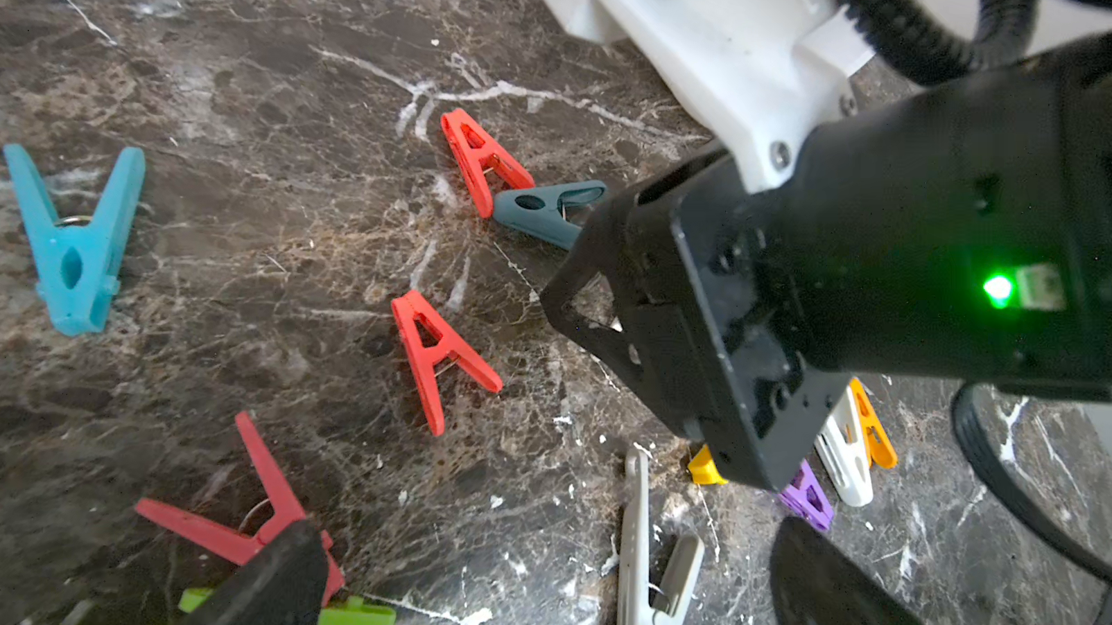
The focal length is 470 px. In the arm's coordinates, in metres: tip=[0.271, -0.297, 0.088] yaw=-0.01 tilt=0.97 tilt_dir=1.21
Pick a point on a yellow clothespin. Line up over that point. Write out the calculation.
Yellow clothespin: at (875, 437)
Where the gripper would land: (439, 528)
Error right in the picture ≈ 0.248 m
Error up in the picture ≈ 0.039 m
Picture right, in the arm's axes = (cos(yaw), sin(yaw)) = (cos(-0.01), sin(-0.01)) = (1.000, -0.010)
Picture up, in the arm's axes = (-sin(yaw), cos(yaw)) = (0.010, 1.000)
Move = error right × picture right + error up × picture up = 0.248 × (1.000, -0.010) + 0.039 × (0.010, 1.000) = (0.248, 0.037) m
New position = tip + move = (0.271, -0.297) + (0.248, 0.037) = (0.519, -0.260) m
Length of the move = √(0.248² + 0.037²) = 0.251 m
Lined up before the move (within 0.02 m)? 0.251 ≥ 0.02, so no
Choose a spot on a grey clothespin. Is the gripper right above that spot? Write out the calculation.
Grey clothespin: at (644, 619)
Where the gripper would land: (439, 528)
Error right in the picture ≈ 0.073 m
Error up in the picture ≈ -0.028 m
Picture right, in the arm's axes = (cos(yaw), sin(yaw)) = (cos(-0.01), sin(-0.01)) = (1.000, -0.010)
Picture up, in the arm's axes = (-sin(yaw), cos(yaw)) = (0.010, 1.000)
Move = error right × picture right + error up × picture up = 0.073 × (1.000, -0.010) + (-0.028) × (0.010, 1.000) = (0.073, -0.029) m
New position = tip + move = (0.271, -0.297) + (0.073, -0.029) = (0.344, -0.326) m
Length of the move = √(0.073² + (-0.029)²) = 0.079 m
Lined up (within 0.02 m)? 0.079 ≥ 0.02, so no
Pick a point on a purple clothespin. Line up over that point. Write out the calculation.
Purple clothespin: at (806, 501)
Where the gripper would land: (439, 528)
Error right in the picture ≈ 0.175 m
Error up in the picture ≈ 0.008 m
Picture right, in the arm's axes = (cos(yaw), sin(yaw)) = (cos(-0.01), sin(-0.01)) = (1.000, -0.010)
Picture up, in the arm's axes = (-sin(yaw), cos(yaw)) = (0.010, 1.000)
Move = error right × picture right + error up × picture up = 0.175 × (1.000, -0.010) + 0.008 × (0.010, 1.000) = (0.175, 0.006) m
New position = tip + move = (0.271, -0.297) + (0.175, 0.006) = (0.446, -0.291) m
Length of the move = √(0.175² + 0.006²) = 0.175 m
Lined up before the move (within 0.02 m)? 0.175 ≥ 0.02, so no
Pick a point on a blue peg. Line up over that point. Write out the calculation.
Blue peg: at (529, 209)
Where the gripper would land: (439, 528)
Error right in the picture ≈ 0.027 m
Error up in the picture ≈ 0.121 m
Picture right, in the arm's axes = (cos(yaw), sin(yaw)) = (cos(-0.01), sin(-0.01)) = (1.000, -0.010)
Picture up, in the arm's axes = (-sin(yaw), cos(yaw)) = (0.010, 1.000)
Move = error right × picture right + error up × picture up = 0.027 × (1.000, -0.010) + 0.121 × (0.010, 1.000) = (0.028, 0.121) m
New position = tip + move = (0.271, -0.297) + (0.028, 0.121) = (0.299, -0.176) m
Length of the move = √(0.028² + 0.121²) = 0.124 m
Lined up before the move (within 0.02 m)? 0.124 ≥ 0.02, so no
